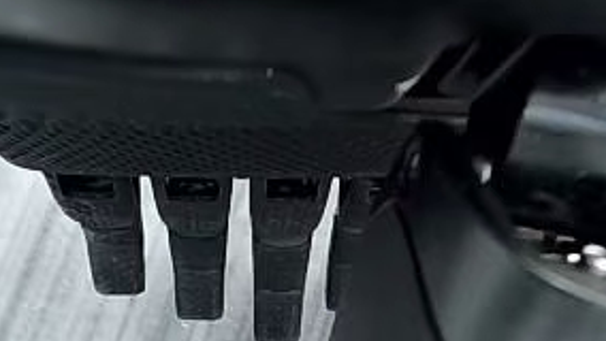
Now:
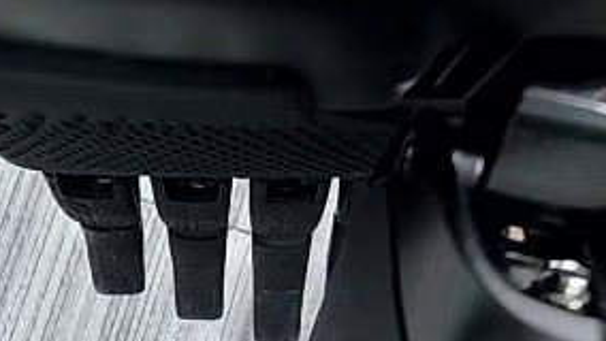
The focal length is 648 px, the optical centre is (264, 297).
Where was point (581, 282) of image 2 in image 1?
on the gripper
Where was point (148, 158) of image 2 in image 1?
on the gripper
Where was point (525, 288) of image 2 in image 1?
on the gripper
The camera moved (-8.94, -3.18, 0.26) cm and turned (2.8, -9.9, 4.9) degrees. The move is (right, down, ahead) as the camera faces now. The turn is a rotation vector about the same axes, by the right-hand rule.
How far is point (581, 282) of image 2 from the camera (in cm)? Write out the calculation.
Same point in image 1: it moves with the camera, so can't triangulate
Estimated depth ≈ 5.7 cm
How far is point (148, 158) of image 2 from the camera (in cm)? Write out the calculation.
Same point in image 1: it moves with the camera, so can't triangulate
Estimated depth ≈ 8.5 cm
